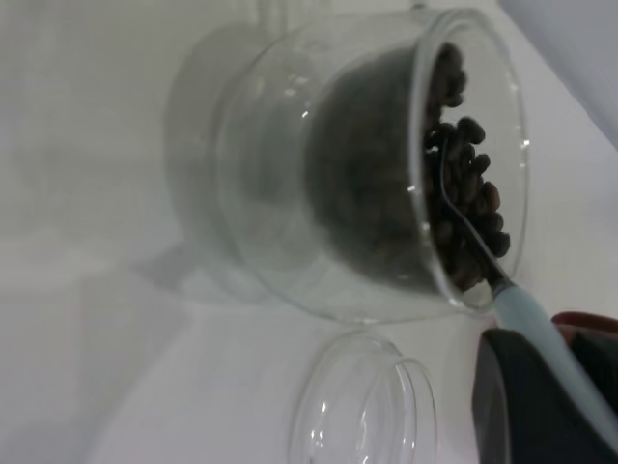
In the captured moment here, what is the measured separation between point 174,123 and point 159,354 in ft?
0.236

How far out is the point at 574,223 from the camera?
1.890 feet

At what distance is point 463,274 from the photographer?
166 millimetres

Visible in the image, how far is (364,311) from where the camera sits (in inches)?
10.66

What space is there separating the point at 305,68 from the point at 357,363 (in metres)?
0.129

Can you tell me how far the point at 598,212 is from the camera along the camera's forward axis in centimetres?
66.1

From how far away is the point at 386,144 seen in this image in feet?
0.487

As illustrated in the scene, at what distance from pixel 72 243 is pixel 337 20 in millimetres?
156

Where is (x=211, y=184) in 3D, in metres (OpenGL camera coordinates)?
(-0.035, 0.018, -0.198)

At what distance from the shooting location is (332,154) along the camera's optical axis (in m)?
0.166

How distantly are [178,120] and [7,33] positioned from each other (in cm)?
5.4

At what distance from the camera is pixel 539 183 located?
1.595 feet

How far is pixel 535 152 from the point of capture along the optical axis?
1.571ft

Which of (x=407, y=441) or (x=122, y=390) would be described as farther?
(x=407, y=441)

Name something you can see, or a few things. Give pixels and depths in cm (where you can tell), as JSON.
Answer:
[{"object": "beans", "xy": [469, 192], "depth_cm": 16.8}, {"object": "pale handle", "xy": [527, 314]}]

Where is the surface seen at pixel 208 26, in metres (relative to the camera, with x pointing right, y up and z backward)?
(-0.036, 0.071, -0.199)

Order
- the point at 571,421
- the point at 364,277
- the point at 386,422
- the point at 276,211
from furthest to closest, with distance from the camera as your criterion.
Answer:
the point at 386,422, the point at 276,211, the point at 364,277, the point at 571,421

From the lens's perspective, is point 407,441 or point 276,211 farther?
point 407,441
